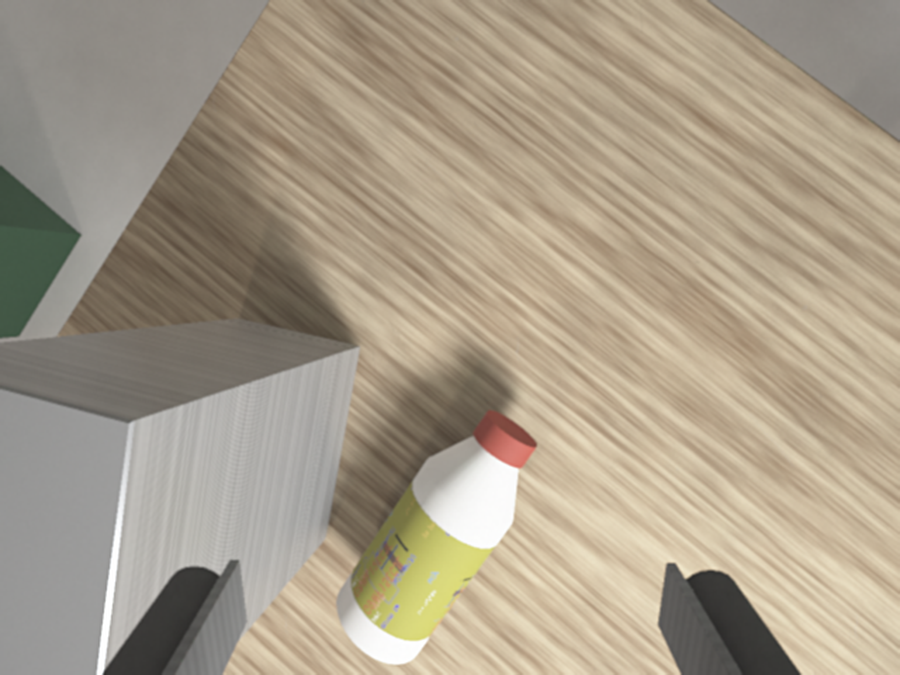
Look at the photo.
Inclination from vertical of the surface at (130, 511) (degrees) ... 1
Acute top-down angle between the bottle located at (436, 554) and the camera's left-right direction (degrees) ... 57
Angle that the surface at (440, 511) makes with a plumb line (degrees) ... 72
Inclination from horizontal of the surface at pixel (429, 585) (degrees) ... 17
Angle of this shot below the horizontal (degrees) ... 79
